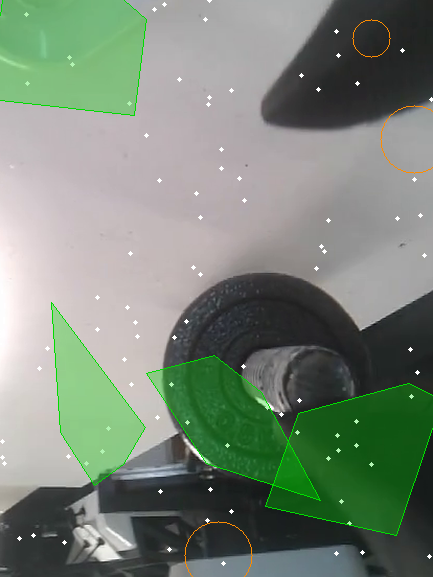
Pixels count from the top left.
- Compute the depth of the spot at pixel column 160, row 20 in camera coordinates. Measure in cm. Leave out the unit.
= 20.3
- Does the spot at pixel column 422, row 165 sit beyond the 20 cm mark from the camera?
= yes
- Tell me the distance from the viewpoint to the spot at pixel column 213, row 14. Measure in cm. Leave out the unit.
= 20.3
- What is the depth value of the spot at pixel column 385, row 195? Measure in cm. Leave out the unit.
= 30.2
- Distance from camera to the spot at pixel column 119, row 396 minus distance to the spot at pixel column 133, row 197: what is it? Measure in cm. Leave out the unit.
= 24.1
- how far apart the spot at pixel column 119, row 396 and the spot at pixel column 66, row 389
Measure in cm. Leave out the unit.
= 5.5
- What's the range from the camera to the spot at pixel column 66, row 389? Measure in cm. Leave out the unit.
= 50.6
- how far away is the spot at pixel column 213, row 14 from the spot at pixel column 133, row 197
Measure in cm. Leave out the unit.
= 11.2
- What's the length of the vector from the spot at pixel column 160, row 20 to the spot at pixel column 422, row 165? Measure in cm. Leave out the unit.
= 15.9
